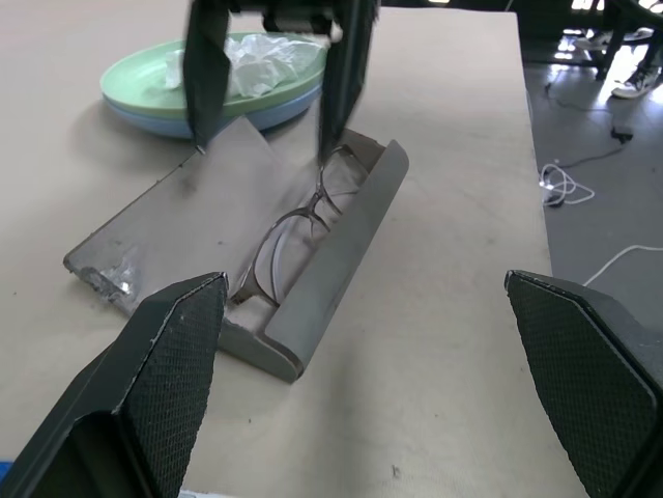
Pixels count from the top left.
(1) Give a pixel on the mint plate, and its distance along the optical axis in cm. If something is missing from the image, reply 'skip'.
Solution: [136, 73], 34 cm
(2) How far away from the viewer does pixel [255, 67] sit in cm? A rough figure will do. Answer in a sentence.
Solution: Pixel [255, 67] lies at roughly 27 cm from the camera.
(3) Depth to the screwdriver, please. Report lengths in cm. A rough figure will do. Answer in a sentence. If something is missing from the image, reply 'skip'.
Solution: skip
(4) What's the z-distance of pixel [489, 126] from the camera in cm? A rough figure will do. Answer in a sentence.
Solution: Looking through the camera, pixel [489, 126] is about 32 cm away.
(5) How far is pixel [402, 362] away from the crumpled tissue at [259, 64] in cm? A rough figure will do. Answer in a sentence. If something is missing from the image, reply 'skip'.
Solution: Measured in 3D, the distance from pixel [402, 362] to the crumpled tissue at [259, 64] is 21 cm.
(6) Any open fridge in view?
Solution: No
